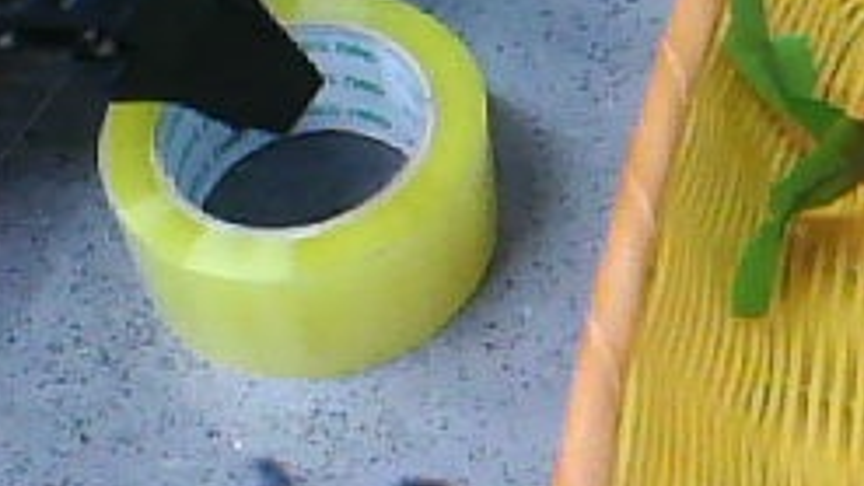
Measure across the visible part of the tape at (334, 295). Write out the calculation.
True size ≈ 10.5 cm
Edges: (133, 257), (485, 110)
Apparent size = √((485 − 133)² + (257 − 110)²) = 381 px
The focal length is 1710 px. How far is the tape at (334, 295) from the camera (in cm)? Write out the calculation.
Depth = focal length × true size ÷ apparent size = 1710 × 10.5 ÷ 381 = 47.1 cm
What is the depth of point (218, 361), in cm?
48.8
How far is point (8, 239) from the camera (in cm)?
52.9
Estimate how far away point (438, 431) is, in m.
0.463
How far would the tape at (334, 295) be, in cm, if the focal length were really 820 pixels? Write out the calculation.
Depth = focal length × true size ÷ apparent size = 820 × 10.5 ÷ 381 = 22.6 cm
